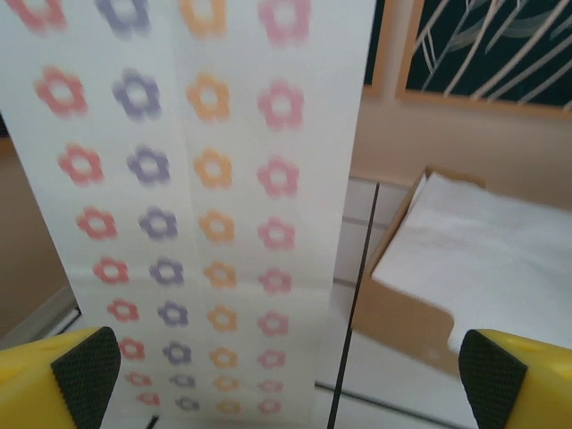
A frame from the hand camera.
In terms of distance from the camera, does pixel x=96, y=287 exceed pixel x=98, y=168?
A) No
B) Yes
B)

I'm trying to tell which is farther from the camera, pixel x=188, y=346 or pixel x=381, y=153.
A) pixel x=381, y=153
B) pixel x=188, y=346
A)

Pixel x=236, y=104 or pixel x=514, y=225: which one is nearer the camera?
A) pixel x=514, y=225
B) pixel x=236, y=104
B)

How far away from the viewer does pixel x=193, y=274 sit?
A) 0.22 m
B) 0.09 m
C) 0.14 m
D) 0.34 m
C)

